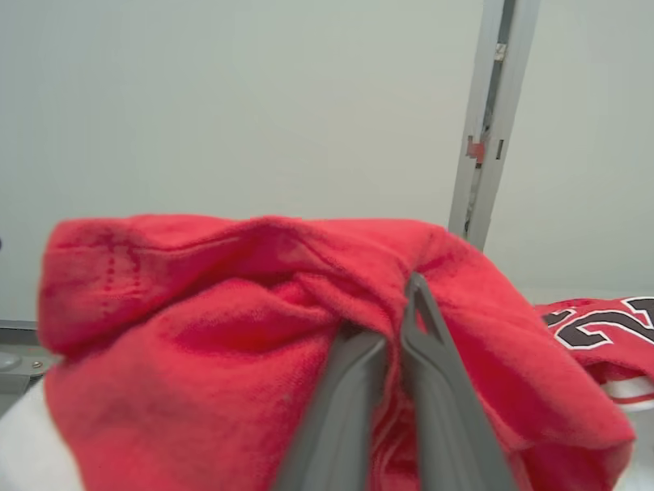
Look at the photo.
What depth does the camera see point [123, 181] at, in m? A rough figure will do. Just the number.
0.75

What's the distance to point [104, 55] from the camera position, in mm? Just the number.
657

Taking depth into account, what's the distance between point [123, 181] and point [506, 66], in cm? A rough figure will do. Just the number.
69

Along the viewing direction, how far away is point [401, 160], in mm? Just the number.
706

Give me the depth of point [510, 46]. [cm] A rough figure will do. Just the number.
62

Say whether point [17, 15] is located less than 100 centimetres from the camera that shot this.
yes

